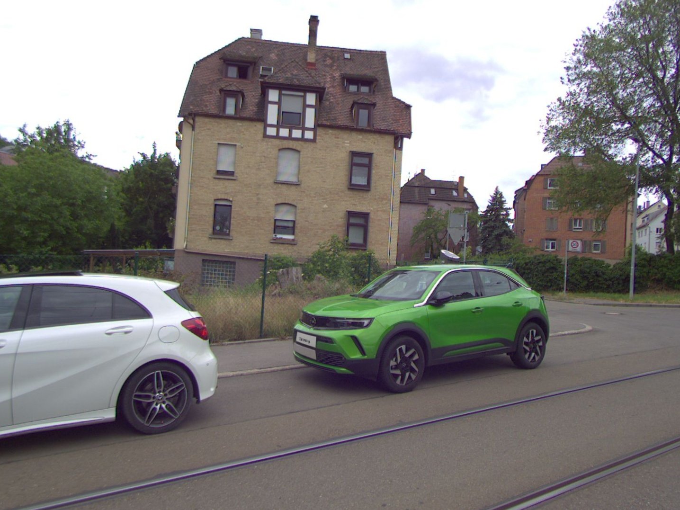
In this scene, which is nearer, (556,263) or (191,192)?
(191,192)

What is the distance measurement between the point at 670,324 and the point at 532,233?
63.6 metres

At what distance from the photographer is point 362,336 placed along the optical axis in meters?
5.48

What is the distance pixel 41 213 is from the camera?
38.7m

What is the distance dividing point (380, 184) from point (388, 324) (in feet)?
69.4

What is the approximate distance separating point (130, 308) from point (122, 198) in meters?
54.3

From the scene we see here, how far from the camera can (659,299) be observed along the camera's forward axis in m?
20.7

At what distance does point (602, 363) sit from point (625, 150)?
25.7 metres

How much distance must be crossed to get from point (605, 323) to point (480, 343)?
7.76 m

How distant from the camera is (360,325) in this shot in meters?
5.49

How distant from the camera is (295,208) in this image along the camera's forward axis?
25501mm

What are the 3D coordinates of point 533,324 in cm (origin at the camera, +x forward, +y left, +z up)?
(729, -295, -102)

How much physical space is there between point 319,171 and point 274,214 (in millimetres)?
3381

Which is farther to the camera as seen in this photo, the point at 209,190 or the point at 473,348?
the point at 209,190

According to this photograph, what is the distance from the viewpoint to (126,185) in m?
53.9

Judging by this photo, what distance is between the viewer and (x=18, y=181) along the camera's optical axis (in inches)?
1522

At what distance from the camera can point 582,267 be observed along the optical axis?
98.1 feet

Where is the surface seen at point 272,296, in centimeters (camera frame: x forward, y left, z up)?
(1104, 161, -96)

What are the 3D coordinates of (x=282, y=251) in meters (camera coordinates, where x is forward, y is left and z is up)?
(25.36, 3.17, 0.20)

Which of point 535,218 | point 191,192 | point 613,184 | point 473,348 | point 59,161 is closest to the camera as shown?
point 473,348

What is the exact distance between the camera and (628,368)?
7.15 metres

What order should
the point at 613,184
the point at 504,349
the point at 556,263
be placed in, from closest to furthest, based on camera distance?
the point at 504,349 → the point at 613,184 → the point at 556,263

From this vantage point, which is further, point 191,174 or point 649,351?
point 191,174
